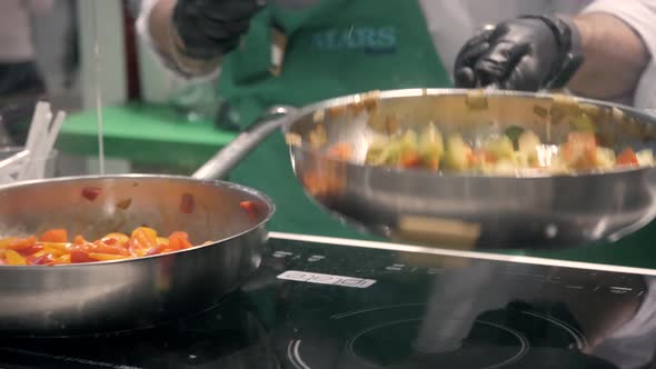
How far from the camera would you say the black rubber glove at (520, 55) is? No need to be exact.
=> approximately 1.3 meters
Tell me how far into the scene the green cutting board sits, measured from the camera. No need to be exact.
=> approximately 1.9 meters
